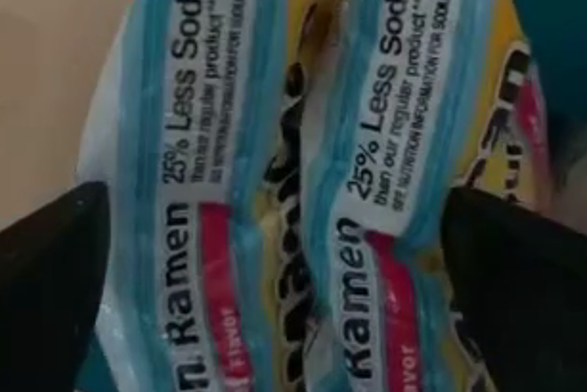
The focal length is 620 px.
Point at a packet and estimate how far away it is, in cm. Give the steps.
Pixel: (194, 125)
Edge pixels: (89, 119), (297, 133)
Size in the image = √((297 − 89)² + (133 − 119)²) = 208 px
Real size ≈ 3.7 cm
Depth = focal length × real size ÷ size in the image = 620 × 3.7 ÷ 208 = 11.0 cm
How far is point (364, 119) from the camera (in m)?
0.103
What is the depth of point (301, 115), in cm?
11.1
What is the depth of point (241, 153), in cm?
10.6
